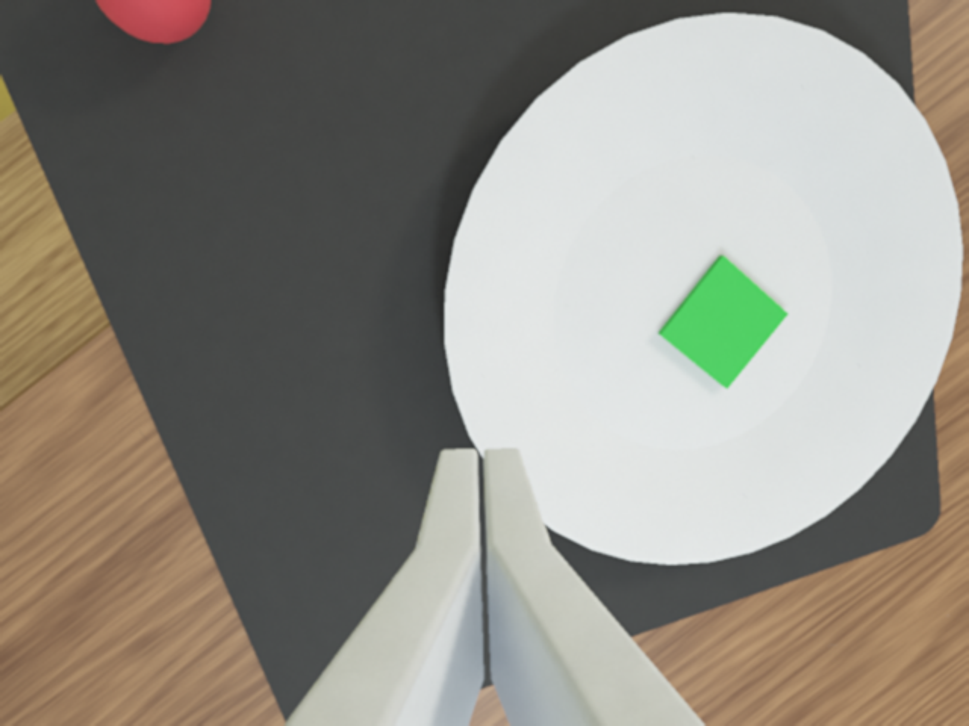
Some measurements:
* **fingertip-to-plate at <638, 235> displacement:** 7.6 cm to the right, 2.6 cm up, 19.3 cm forward
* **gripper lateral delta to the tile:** 12.1 cm to the right
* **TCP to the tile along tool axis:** 19.1 cm
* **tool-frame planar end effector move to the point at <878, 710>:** 25.5 cm to the right, 27.2 cm down
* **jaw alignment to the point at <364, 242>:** 4.9 cm to the left, 2.4 cm up
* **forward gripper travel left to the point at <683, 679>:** 18.3 cm
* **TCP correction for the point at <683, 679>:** 12.1 cm to the right, 22.9 cm down
